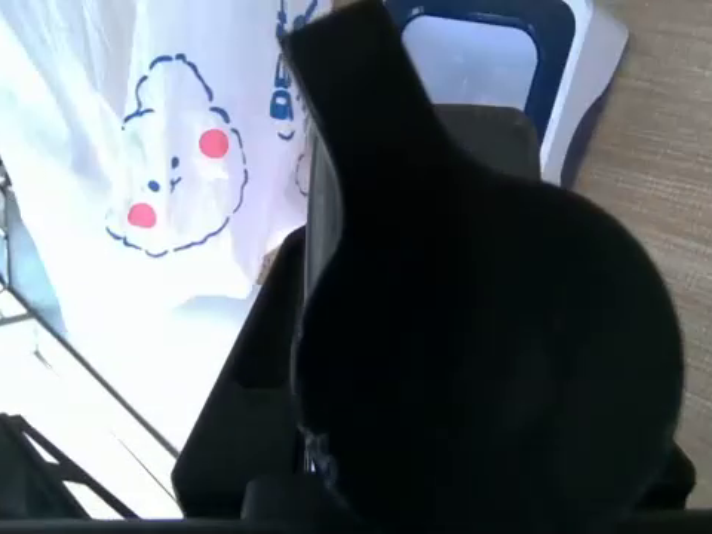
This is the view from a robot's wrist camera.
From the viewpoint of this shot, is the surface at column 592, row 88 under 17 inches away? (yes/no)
Yes.
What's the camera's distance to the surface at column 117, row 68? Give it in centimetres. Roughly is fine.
About 31 centimetres.
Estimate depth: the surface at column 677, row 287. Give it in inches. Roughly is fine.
Its depth is about 8 inches.
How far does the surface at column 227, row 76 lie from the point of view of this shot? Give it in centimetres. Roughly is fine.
Close to 23 centimetres.
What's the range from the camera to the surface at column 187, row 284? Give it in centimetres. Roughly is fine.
27 centimetres, roughly.
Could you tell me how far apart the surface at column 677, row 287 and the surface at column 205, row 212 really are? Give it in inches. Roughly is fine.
Around 9 inches.
